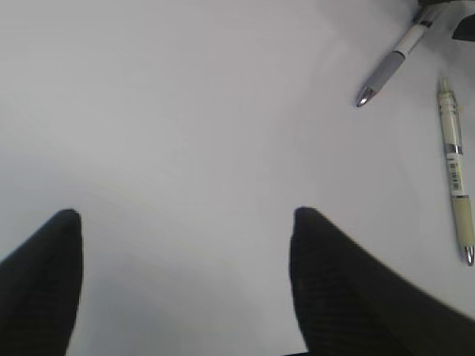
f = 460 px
1. On which side, left or right, of the fingers is the pen at [447, 102]?
Right
2. If the end effector travels 110 mm straight along where it's pointed, does it stop short of the pen at [447, 102]?
Yes
